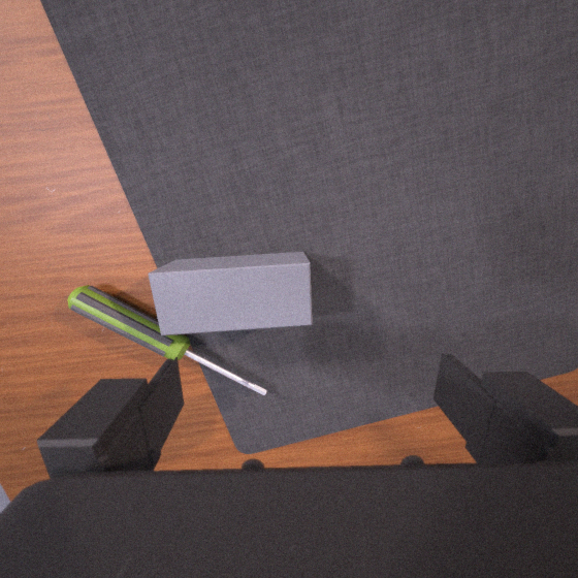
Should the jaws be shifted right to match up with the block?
No.
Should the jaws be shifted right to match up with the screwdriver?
No.
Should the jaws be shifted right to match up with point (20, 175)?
No.
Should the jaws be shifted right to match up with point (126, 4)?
No.
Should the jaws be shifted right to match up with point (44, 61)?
No.
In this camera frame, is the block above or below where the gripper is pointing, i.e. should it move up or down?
Up.
